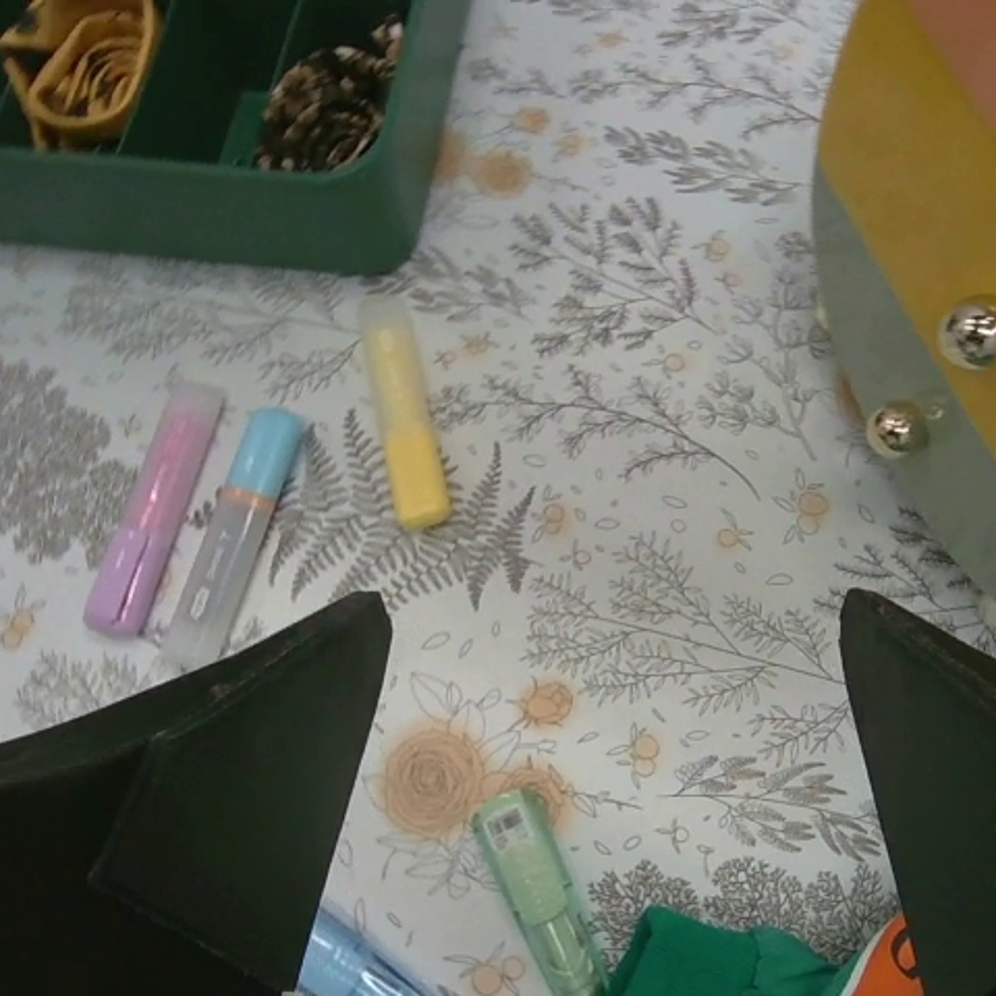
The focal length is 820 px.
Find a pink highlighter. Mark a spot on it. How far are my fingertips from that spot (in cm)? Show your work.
Where the fingertips would meet: at (611, 612), depth ≈ 14.9 cm
Pink highlighter: at (123, 596), depth ≈ 34.0 cm
Forward = object depth − fingertip depth = 34.0 − 14.9 = 19.1 cm
Right of the fingertips ≈ -20.7 cm
Down from the fingertips ≈ 1.9 cm
Total distance = √(forward² + right² + down²) = √(19.1² + (-20.7)² + 1.9²) = 28.2 cm
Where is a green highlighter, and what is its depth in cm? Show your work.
Position in the image: (515, 831)
Edge pixels: (513, 911), (572, 886)
Span in the image = √((572 − 513)² + (911 − 886)²) = 64 px
Physical span ≈ 2.4 cm
Distance = focal length × physical span / span in the image = 820 × 2.4 / 64 = 30.8 cm
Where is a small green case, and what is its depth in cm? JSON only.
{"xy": [177, 191], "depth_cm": 34.4}
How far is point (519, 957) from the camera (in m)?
0.31
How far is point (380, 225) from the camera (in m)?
0.37
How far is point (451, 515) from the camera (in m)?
0.37
